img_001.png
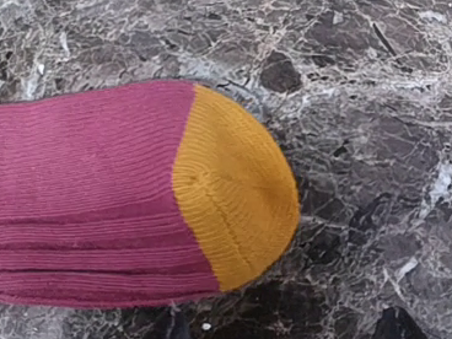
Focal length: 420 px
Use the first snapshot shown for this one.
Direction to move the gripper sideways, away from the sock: right.
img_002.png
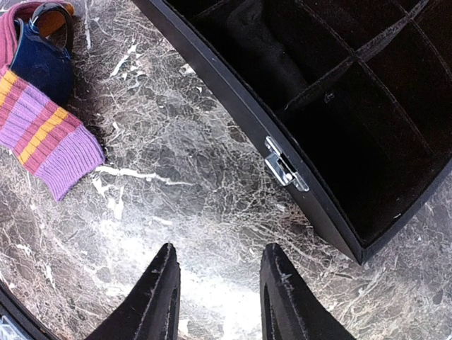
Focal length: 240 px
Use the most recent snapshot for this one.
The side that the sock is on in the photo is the left.
